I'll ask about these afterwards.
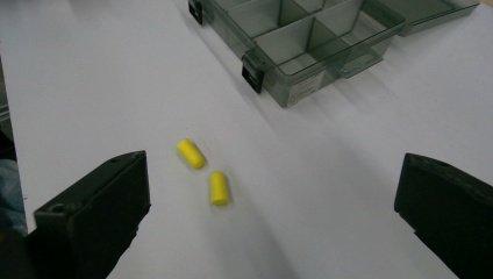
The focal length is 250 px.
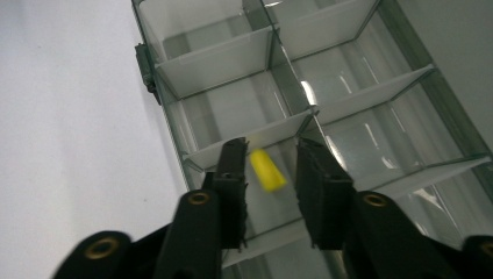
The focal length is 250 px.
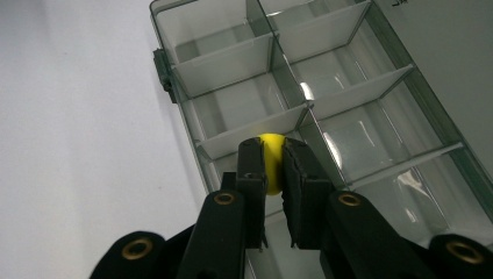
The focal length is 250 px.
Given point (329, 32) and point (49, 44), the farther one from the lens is point (49, 44).
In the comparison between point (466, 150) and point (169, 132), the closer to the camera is point (466, 150).
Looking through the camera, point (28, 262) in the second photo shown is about 0.142 metres away.
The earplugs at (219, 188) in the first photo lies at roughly 0.176 metres from the camera.
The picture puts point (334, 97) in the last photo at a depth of 0.139 metres.
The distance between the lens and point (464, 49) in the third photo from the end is 0.253 metres.
